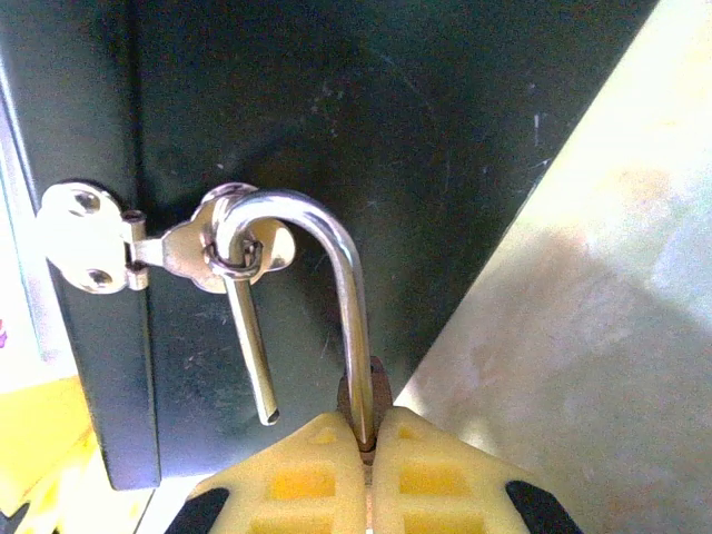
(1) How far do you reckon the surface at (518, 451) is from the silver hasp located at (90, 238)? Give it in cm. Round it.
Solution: 9 centimetres.
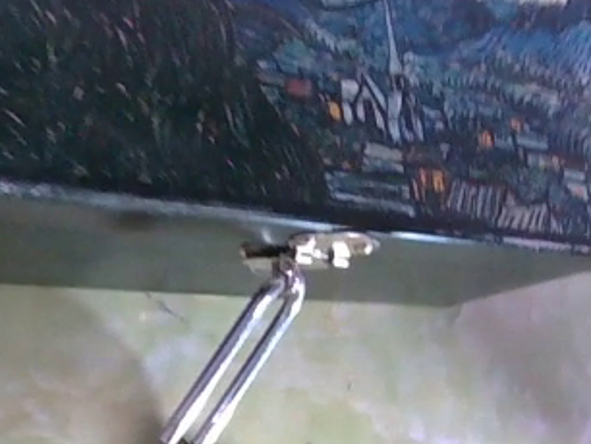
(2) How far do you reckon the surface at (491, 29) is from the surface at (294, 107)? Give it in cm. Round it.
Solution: 8 centimetres.
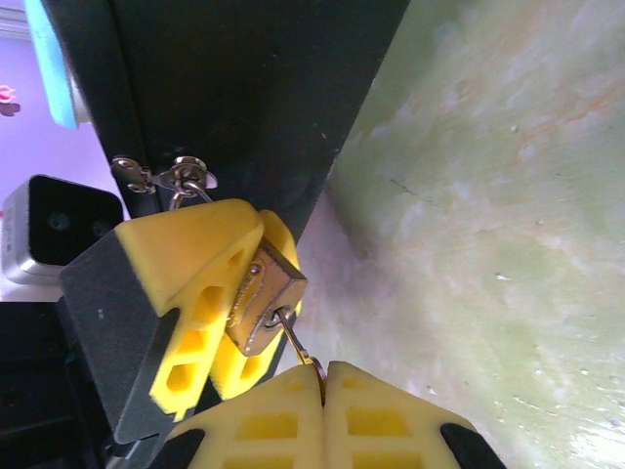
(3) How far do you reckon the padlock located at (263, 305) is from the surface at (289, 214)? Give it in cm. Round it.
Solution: 8 centimetres.
